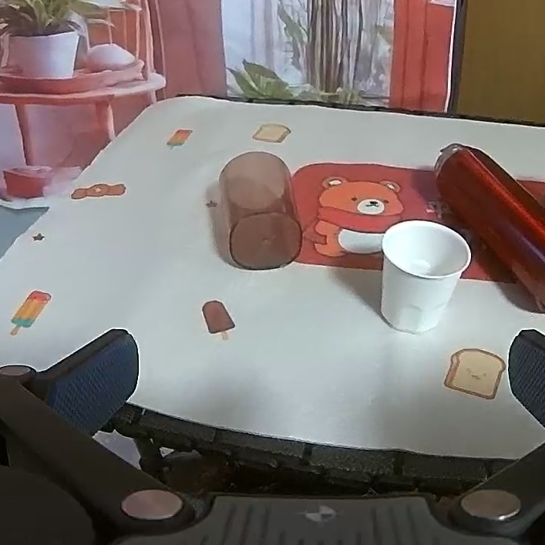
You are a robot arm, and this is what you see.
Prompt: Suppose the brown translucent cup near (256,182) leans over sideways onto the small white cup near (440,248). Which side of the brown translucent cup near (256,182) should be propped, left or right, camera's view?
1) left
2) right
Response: 2)

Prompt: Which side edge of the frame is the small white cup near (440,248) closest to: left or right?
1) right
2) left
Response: 1)

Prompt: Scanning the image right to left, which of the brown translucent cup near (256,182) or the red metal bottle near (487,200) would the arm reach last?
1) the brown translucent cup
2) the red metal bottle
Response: 1)

